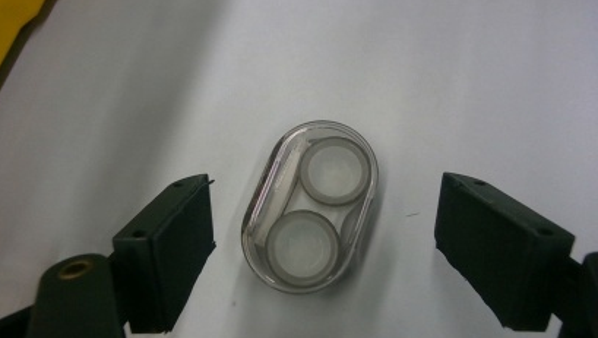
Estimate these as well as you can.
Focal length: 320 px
[INFO] spatial distance the surface at <209, 38> to the surface at <361, 294>: 137 mm.
[INFO] the surface at <550, 237> camera distance: 62 mm.
[INFO] deeper object, the surface at <511, 122> vs the surface at <209, 38>: The surface at <209, 38>.
[INFO] farther target (the surface at <174, 125>, the surface at <361, 294>): The surface at <174, 125>.
[INFO] closer one (the surface at <383, 217>, the surface at <168, 91>): The surface at <383, 217>.
